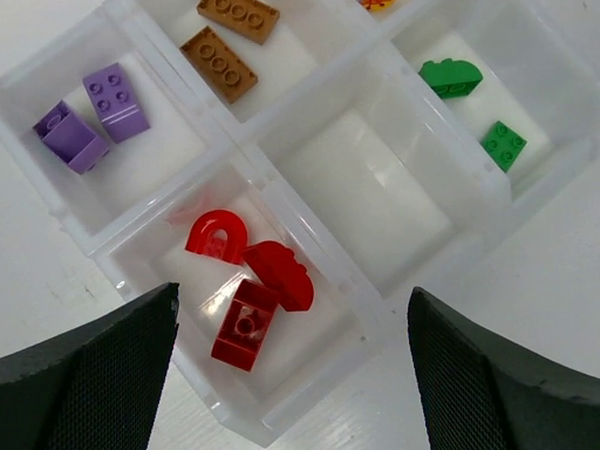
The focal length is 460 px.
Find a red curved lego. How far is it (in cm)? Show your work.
Pixel: (218, 236)
Edges: (192, 226), (246, 242)
Apparent span = √((246 - 192)² + (242 - 226)²) = 56 px
Physical span ≈ 4.7 cm
Depth = focal length × physical span / apparent span = 460 × 4.7 / 56 = 38.6 cm
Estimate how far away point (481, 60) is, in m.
0.408
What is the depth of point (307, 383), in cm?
32.7
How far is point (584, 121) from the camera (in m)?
0.361
